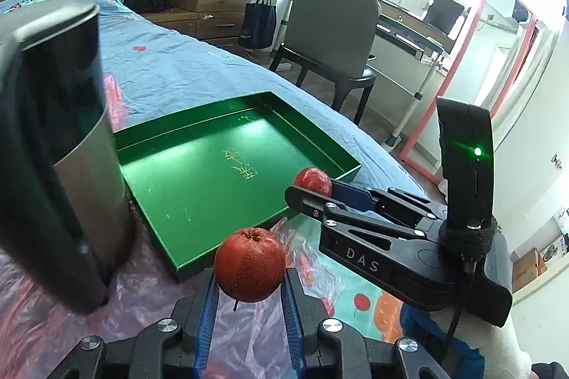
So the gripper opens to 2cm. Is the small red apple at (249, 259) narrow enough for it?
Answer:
no
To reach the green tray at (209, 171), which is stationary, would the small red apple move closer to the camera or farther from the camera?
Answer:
farther
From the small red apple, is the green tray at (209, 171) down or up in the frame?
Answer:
up
